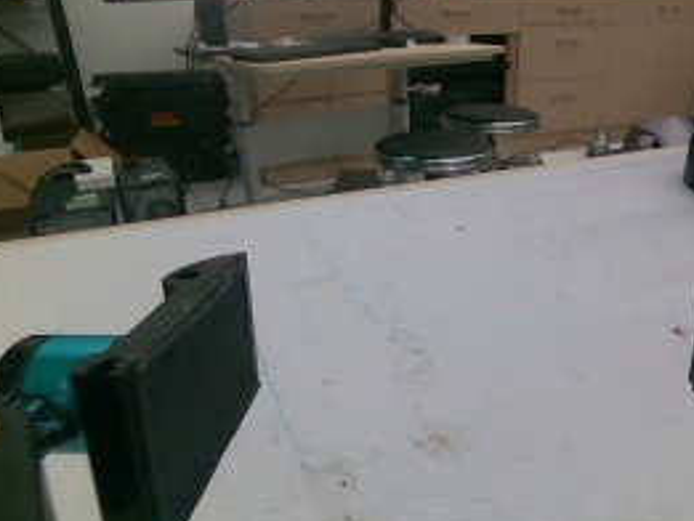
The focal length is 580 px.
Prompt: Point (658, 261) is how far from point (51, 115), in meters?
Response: About 2.925 m.

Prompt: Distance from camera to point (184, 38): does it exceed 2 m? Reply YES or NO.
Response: YES.

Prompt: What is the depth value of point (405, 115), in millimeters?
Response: About 2079 mm.

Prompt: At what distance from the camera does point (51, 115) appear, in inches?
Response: About 108.1 in.

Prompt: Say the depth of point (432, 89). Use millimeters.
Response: About 2570 mm.

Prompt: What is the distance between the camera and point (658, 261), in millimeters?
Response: About 307 mm.

